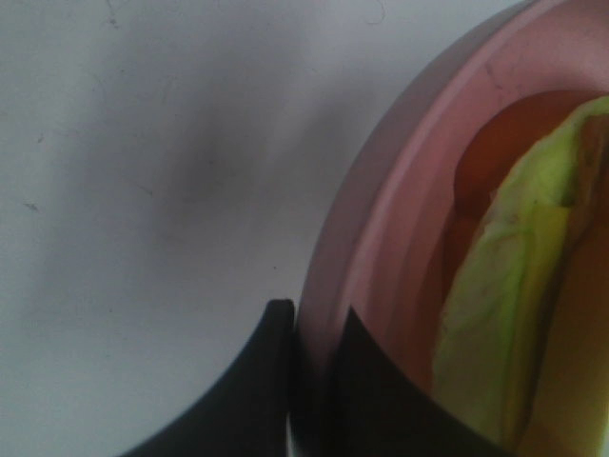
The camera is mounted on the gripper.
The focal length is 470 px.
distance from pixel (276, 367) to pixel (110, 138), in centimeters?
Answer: 15.0 centimeters
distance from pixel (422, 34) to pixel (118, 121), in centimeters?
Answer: 18.0 centimeters
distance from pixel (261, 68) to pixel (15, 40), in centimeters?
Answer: 10.1 centimeters
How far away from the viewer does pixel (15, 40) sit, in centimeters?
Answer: 18.1 centimeters
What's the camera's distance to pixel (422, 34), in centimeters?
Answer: 28.1 centimeters
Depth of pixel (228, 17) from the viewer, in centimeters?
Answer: 22.1 centimeters
